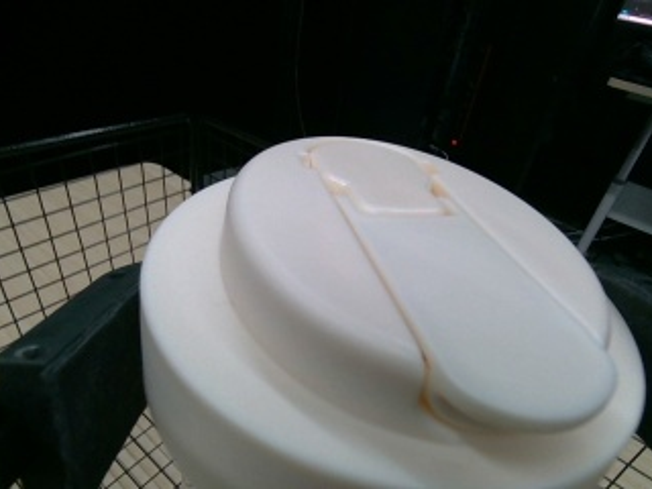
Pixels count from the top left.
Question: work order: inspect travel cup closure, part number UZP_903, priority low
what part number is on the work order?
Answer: UZP_903

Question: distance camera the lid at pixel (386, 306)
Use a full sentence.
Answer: The lid at pixel (386, 306) appears at a camera distance of 2.3 inches.

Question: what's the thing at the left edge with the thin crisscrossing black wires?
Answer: a black wire basket

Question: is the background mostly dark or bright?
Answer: mostly dark

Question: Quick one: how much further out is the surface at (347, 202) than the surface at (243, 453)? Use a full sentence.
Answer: Relative to the surface at (243, 453), the surface at (347, 202) is further back by 1.0 inches.

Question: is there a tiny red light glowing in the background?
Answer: yes, there's a small red light in the dark area at the back.

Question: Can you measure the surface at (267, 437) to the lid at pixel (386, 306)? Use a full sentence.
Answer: The vector from the surface at (267, 437) to the lid at pixel (386, 306) has a length of 0.9 inches.

